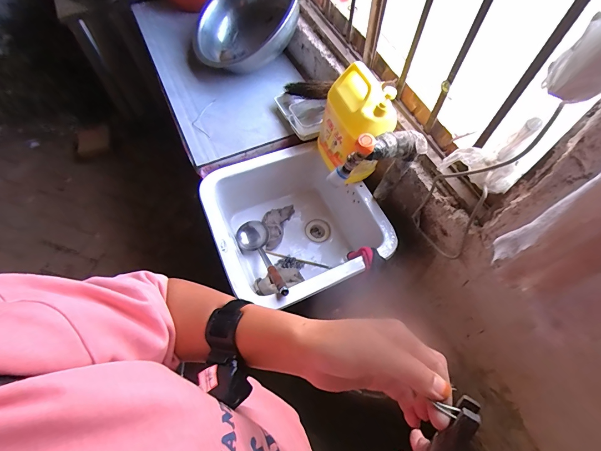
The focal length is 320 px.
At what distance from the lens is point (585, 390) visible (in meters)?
0.592

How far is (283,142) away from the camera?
1.017m

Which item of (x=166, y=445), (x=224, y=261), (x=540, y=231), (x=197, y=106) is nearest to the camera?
(x=166, y=445)

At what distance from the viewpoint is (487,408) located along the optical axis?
2.886 ft

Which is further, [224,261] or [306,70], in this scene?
[306,70]

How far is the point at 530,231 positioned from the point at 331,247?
2.274 feet

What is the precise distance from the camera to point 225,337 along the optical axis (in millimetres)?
313

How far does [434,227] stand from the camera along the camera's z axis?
0.812 meters

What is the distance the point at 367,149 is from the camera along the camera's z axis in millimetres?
686

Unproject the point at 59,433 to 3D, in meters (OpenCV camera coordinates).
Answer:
(-0.125, 0.107, 0.165)

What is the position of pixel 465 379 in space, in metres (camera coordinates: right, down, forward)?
(0.471, 0.440, 0.917)

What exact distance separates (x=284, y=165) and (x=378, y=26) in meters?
0.450

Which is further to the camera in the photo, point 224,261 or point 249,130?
point 249,130

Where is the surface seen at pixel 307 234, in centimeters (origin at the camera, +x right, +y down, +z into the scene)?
(2.5, 3.1, 109.7)

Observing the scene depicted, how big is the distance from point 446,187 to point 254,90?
0.724 meters

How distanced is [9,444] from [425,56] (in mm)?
922

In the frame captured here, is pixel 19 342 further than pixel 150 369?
No

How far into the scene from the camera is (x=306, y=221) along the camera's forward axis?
1.110 meters

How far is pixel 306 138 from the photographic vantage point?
0.995 m

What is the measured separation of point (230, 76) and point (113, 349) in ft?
3.423

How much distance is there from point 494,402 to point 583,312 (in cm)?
62.7

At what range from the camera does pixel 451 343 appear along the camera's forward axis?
0.929 m

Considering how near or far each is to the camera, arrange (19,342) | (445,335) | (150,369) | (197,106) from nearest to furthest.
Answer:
(19,342) → (150,369) → (445,335) → (197,106)
